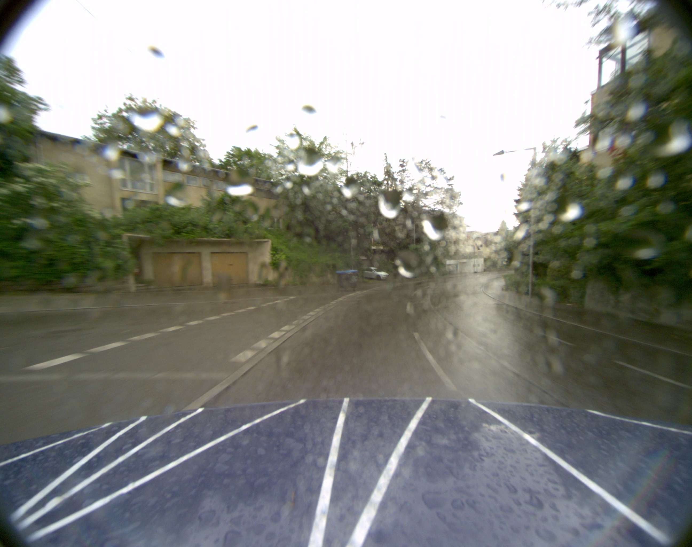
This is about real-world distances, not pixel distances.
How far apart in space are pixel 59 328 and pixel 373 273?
26163 mm

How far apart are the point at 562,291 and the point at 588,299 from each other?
1.79 meters

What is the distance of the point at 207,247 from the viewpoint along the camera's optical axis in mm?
15446

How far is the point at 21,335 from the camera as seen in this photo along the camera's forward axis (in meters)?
5.26

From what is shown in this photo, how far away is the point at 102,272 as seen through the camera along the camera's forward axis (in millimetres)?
10460

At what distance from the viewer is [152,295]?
471 inches

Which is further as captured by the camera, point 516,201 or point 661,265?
point 516,201

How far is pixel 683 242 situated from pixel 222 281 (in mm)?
19065

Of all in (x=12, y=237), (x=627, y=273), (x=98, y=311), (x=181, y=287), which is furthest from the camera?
(x=181, y=287)

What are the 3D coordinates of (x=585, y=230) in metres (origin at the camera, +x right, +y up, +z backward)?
(6.50, 1.24, -6.63)

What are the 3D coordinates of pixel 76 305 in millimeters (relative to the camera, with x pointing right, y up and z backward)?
(-9558, -1037, -8564)

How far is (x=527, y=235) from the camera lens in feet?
53.1

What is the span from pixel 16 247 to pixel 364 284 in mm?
17983

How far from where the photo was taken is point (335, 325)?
738 centimetres

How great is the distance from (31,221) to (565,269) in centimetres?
2409

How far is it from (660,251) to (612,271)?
338 cm

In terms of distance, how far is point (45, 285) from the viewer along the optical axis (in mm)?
9516

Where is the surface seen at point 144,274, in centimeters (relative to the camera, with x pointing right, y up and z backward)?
(-1114, 11, -1334)

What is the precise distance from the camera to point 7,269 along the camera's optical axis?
8.78 metres

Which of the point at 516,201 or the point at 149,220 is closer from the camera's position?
the point at 149,220

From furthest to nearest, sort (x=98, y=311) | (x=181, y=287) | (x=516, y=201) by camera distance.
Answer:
(x=516, y=201)
(x=181, y=287)
(x=98, y=311)

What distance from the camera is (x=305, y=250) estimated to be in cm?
2143

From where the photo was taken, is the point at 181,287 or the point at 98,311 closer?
the point at 98,311
